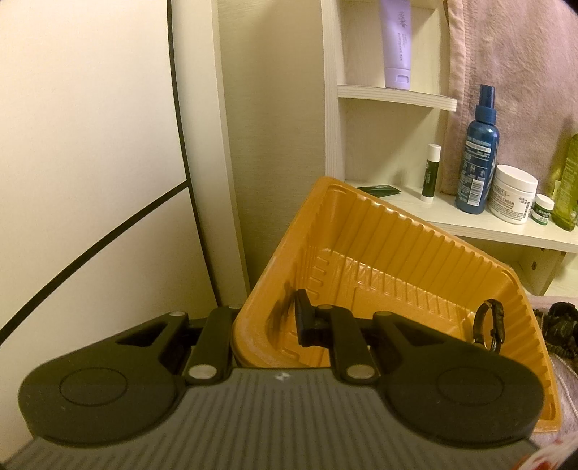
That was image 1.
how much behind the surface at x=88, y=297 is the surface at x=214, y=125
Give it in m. 0.116 m
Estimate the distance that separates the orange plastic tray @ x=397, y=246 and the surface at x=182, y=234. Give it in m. 0.290 m
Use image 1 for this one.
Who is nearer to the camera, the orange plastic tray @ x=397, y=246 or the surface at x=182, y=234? The orange plastic tray @ x=397, y=246
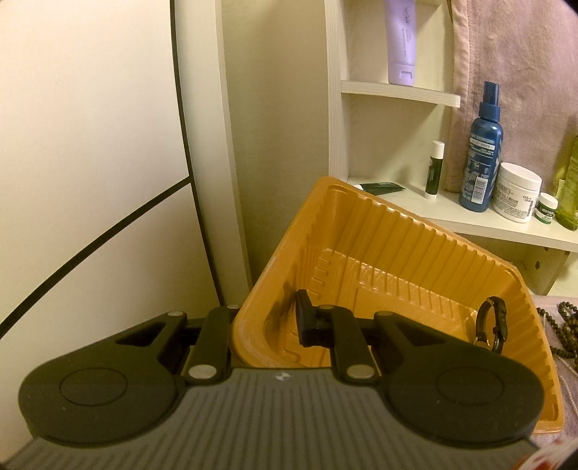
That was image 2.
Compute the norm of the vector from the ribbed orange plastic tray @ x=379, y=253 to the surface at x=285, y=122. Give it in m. 0.216 m
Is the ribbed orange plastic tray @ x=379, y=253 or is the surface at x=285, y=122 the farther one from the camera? The surface at x=285, y=122
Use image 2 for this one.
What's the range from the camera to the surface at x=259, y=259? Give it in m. 0.493 m
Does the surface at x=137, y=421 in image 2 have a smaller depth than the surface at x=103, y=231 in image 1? Yes
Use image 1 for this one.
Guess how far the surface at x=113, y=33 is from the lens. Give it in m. 0.188 m
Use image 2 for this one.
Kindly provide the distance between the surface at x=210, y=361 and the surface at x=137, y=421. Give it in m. 0.028 m
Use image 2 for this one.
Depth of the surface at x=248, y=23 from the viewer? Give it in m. 0.281 m
